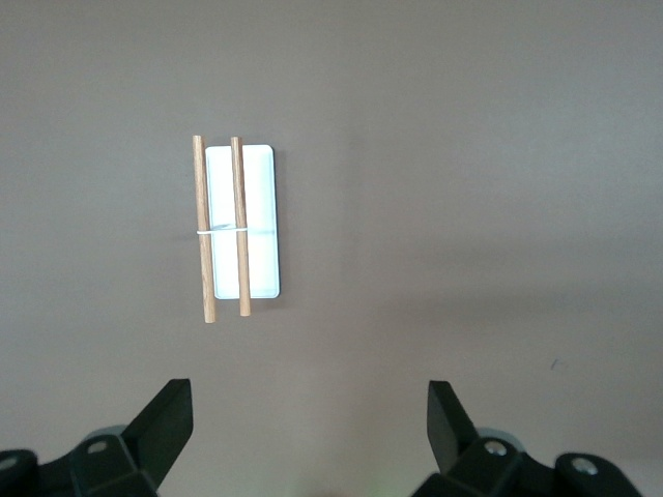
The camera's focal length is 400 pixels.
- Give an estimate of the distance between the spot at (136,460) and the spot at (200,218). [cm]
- 43.2 centimeters
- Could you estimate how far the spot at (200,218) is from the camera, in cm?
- 51.6 centimeters
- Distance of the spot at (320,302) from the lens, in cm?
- 65.2 centimeters
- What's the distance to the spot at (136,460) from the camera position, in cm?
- 11.3 centimeters
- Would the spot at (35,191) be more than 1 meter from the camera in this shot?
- no
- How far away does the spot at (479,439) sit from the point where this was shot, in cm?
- 11.1 centimeters
